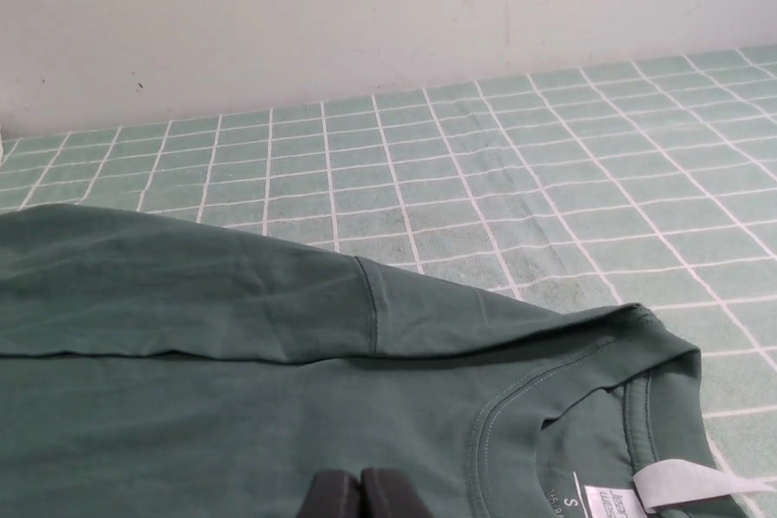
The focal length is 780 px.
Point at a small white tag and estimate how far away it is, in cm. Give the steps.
Pixel: (618, 514)
Edge pixels: (589, 509), (641, 505)
Apparent size = √((641 - 589)² + (509 - 505)²) = 52 px
True size ≈ 2.0 cm
Distance from the camera = focal length · true size / apparent size = 780 · 2.0 / 52 = 30.0 cm
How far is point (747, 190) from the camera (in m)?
0.506
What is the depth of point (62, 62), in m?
0.717
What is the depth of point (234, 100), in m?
0.744
